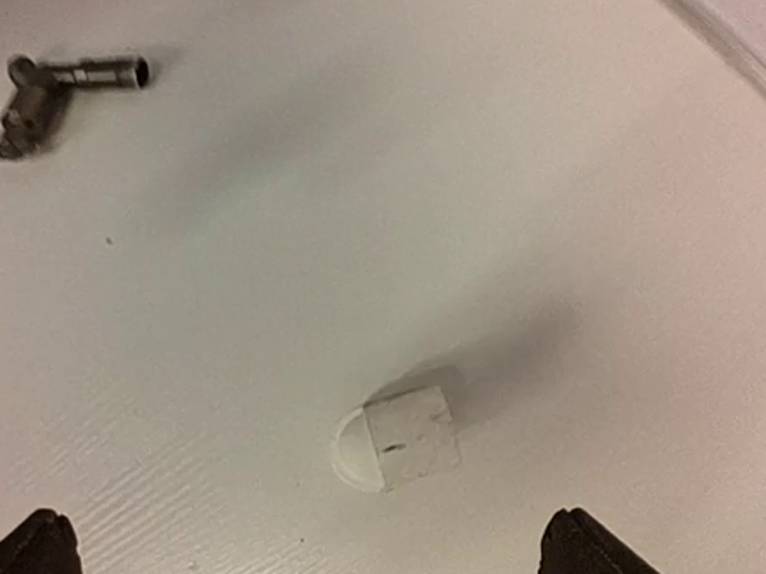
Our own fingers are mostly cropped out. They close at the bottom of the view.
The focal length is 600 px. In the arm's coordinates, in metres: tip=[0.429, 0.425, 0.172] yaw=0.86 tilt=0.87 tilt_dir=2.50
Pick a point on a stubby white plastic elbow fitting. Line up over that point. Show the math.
Stubby white plastic elbow fitting: pixel (398, 436)
Spot straight below the gripper: (363, 512)
Offset right in the image ≈ 0.015 m
Offset up in the image ≈ 0.029 m
Image right, in the arm's axes = (cos(yaw), sin(yaw)) = (cos(0.86), sin(0.86)) = (0.652, 0.758)
Image up, in the arm's axes = (-sin(yaw), cos(yaw)) = (-0.758, 0.652)
Move = offset right × image right + offset up × image up = 0.015 × (0.652, 0.758) + 0.029 × (-0.758, 0.652) = (-0.012, 0.030) m
Target = tip + move = (0.429, 0.425) + (-0.012, 0.030) = (0.417, 0.455) m
Length of the move = √((-0.012)² + 0.030²) = 0.032 m
Lined up already (within 0.02 m)? 0.032 ≥ 0.02, so no
